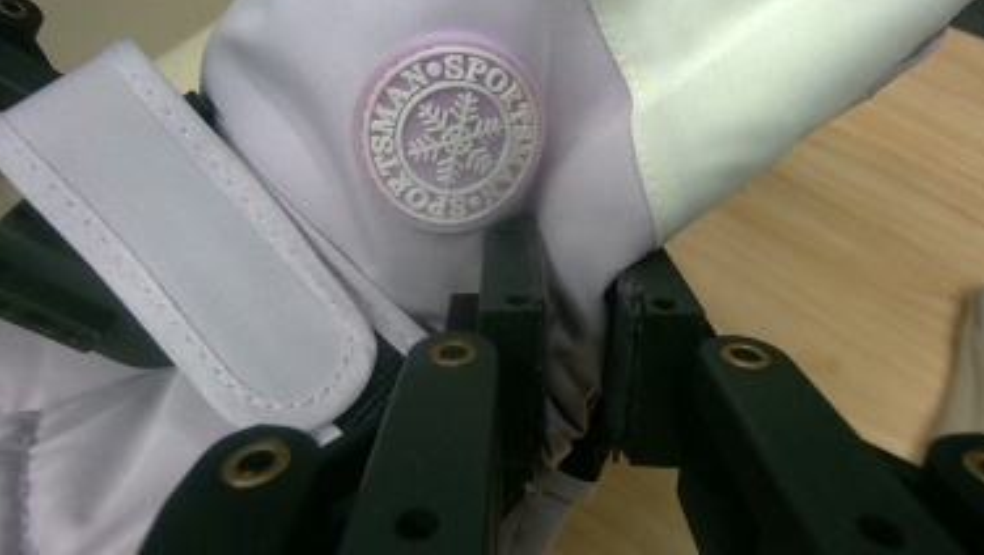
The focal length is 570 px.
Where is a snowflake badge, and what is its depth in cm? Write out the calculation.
Location: (446, 119)
Edge pixels: (369, 176), (532, 94)
Size in the image = sqrt((532 - 369)^2 + (176 - 94)^2) = 182 px
Real size: about 2.7 cm
Depth = focal length * real size / size in the image = 570 * 2.7 / 182 = 8.5 cm
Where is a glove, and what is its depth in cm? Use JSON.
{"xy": [467, 77], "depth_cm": 8.0}
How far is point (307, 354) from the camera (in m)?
0.08
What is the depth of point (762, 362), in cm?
6.6
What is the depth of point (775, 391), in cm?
6.1
